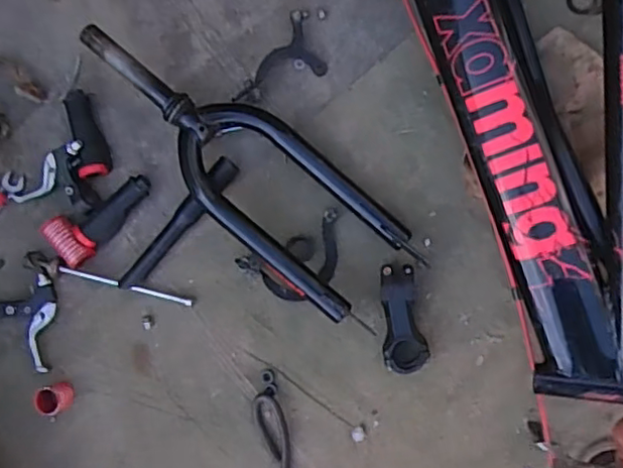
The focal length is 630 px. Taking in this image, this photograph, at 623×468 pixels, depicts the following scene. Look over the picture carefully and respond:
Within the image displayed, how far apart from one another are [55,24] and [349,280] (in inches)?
17.90

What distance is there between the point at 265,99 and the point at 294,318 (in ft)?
0.831

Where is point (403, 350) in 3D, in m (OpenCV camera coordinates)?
(0.100, 0.126, 0.689)

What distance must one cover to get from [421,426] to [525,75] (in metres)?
0.402

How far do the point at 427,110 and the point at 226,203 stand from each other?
0.249m

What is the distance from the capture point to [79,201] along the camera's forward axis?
2.385 feet

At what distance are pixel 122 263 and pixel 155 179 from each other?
10.7 cm

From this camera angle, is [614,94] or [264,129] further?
[264,129]

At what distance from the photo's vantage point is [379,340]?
722mm

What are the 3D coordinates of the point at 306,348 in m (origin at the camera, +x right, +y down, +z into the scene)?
(-0.005, 0.133, 0.737)

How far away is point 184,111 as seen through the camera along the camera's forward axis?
0.690 metres

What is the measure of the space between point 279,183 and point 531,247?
0.925ft

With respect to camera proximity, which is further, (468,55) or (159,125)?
(159,125)

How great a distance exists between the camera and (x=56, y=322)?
0.758m

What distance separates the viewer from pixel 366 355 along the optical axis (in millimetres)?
725

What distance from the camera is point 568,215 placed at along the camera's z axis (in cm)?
63.6

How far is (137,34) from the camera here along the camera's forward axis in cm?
73.5

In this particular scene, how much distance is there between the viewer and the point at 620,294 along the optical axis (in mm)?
623

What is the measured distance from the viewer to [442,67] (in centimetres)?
66.2

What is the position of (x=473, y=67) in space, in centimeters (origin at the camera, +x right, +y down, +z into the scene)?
(16.6, -17.1, 65.1)
